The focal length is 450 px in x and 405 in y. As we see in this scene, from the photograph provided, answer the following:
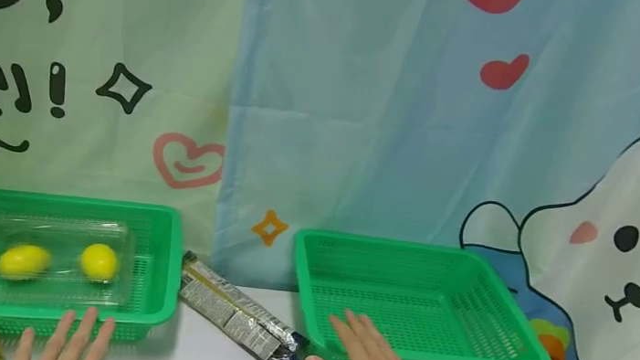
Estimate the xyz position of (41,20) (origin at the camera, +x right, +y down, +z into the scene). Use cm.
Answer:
(-32.7, -21.1, 50.9)

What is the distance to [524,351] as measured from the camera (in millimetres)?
677

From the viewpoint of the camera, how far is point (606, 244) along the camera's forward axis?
0.705 meters

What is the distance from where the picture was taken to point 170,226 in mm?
685

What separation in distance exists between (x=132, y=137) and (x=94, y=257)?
213mm

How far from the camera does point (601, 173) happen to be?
67.3 cm

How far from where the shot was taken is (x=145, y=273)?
693mm

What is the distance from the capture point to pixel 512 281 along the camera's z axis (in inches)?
30.96

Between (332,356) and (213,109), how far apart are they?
1.336 feet

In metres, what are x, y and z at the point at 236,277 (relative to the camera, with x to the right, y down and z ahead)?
(-0.151, 0.195, 0.791)

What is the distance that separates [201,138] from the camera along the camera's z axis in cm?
65.6

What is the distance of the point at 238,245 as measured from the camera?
0.758m

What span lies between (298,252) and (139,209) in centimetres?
27.0

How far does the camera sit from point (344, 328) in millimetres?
529

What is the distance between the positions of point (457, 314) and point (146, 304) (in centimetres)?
53.2

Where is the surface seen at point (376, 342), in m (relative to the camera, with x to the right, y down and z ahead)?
(0.064, 0.208, 0.521)
